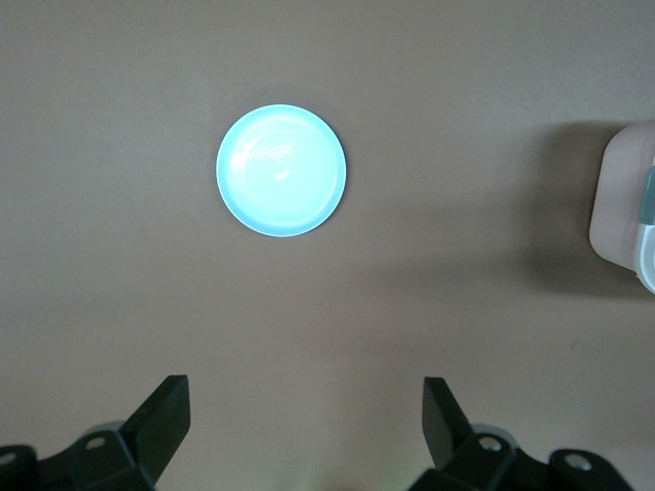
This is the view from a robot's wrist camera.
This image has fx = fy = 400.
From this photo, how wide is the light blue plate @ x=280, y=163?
About 18.5 cm.
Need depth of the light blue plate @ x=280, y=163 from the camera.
Approximately 57.7 cm.
